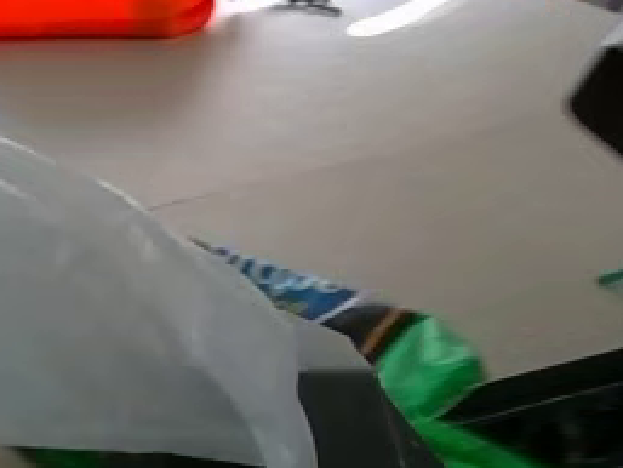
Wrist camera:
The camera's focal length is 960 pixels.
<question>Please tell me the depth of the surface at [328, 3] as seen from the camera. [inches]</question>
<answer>Approximately 24in.</answer>
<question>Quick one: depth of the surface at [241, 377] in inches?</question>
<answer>Around 3in.</answer>
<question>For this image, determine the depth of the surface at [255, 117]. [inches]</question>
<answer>I'd say 17in.</answer>
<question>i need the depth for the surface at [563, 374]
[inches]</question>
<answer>Close to 7in.</answer>
